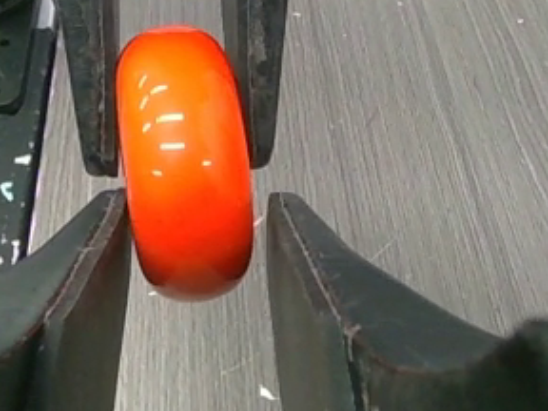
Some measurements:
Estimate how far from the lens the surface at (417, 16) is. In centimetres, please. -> Approx. 46 centimetres
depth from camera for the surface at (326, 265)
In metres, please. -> Approx. 0.10 metres
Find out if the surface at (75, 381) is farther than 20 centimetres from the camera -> No
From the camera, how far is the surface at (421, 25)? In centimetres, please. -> Approx. 46 centimetres
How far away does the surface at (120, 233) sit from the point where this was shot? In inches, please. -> Approx. 5 inches
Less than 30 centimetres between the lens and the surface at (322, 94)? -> No
